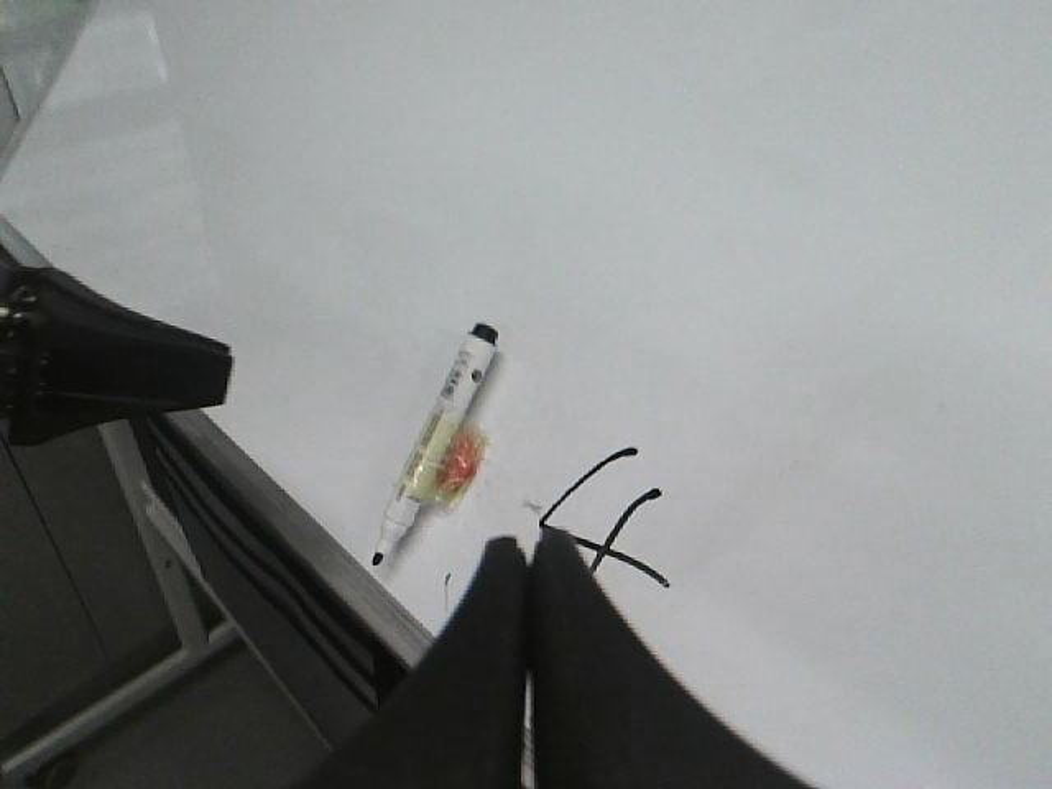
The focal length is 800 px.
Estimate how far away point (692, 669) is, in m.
0.323
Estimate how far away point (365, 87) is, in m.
0.521
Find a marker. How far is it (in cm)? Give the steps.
Pixel: (418, 485)
Endpoints: (390, 550), (488, 326)
Span in the image = √((488 - 390)² + (550 - 326)²) = 244 px
Actual span ≈ 12.3 cm
Depth = focal length × actual span / span in the image = 800 × 12.3 / 244 = 40.3 cm
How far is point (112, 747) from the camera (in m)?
1.299
